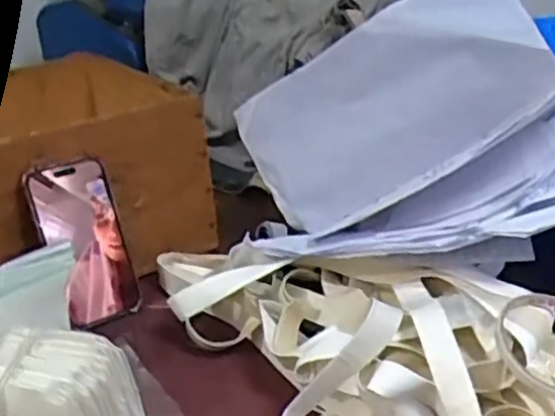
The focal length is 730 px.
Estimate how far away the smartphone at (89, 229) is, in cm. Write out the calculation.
Opposite edges: (57, 165), (108, 322)
True size across the line of sight ≈ 14.8 cm
Size in pixels = √((108 - 57)² + (322 - 165)²) = 165 px
Distance = focal length × true size / size in pixels = 730 × 14.8 / 165 = 65.5 cm
